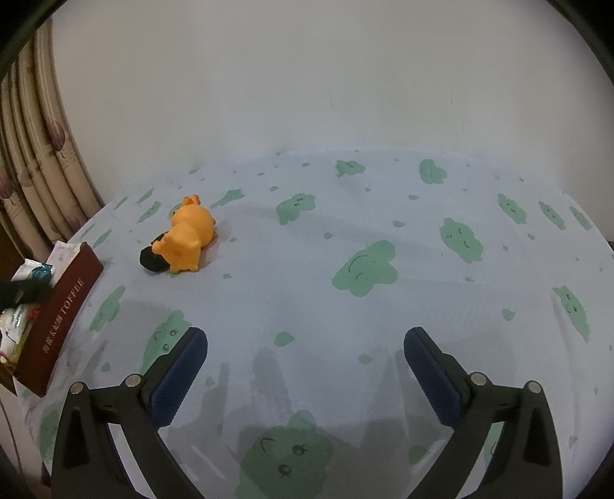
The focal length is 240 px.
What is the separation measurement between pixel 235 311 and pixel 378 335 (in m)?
0.106

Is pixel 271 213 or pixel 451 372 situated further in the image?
pixel 271 213

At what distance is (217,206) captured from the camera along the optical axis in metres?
0.314

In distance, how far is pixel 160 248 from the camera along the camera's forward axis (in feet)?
0.641

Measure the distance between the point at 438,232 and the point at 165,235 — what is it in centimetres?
26.1

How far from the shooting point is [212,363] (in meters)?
0.141

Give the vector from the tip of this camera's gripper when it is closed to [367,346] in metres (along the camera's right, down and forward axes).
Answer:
(0.037, 0.017, 0.009)

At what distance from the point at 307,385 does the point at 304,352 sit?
2.2 centimetres

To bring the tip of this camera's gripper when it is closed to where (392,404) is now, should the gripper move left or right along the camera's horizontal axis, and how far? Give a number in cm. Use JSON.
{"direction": "right", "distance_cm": 4.7}

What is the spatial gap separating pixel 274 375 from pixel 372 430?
0.067m

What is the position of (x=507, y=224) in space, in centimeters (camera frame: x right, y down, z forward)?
(23.2, -4.1, 19.7)

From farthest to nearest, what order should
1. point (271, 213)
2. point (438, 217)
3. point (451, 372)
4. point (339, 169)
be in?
point (339, 169), point (271, 213), point (438, 217), point (451, 372)

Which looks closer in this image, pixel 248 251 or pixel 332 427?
pixel 332 427

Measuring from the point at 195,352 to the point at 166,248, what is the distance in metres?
0.144

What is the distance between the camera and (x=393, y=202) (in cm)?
24.9

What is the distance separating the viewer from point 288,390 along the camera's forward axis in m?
0.124

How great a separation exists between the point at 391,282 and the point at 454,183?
0.207 m

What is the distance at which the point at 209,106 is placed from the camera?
1.215 feet

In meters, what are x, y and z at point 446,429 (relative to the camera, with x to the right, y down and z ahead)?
(0.078, 0.094, 0.088)

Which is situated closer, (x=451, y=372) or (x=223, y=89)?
(x=451, y=372)

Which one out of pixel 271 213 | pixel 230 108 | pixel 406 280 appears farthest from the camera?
pixel 230 108

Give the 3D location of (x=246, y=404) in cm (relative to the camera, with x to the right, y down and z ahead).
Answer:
(-3.5, 8.6, 11.9)

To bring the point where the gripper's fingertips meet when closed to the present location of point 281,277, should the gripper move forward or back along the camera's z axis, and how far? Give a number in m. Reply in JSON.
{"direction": "forward", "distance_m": 0.063}

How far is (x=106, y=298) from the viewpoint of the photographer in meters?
0.209

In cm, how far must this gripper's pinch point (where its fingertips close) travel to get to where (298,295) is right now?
4.8

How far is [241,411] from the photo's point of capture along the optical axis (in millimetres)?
116

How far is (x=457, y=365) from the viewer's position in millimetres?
69
